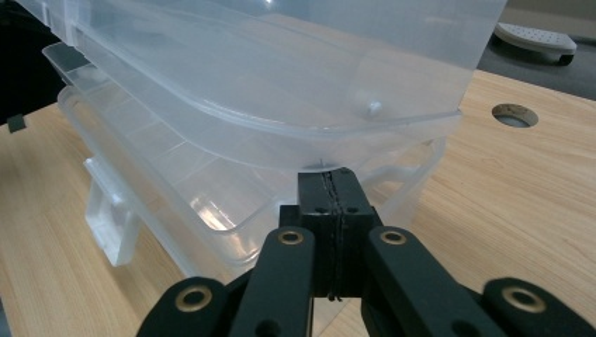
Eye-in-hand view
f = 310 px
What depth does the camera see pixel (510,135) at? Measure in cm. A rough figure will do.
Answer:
35 cm.
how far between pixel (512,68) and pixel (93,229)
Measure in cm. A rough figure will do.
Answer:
186 cm.
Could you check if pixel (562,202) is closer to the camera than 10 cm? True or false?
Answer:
False.
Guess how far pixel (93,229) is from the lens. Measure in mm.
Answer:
241 mm.
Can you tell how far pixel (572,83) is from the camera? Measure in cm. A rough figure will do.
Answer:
138 cm.
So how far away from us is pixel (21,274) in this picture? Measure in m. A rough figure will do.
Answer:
0.27 m.
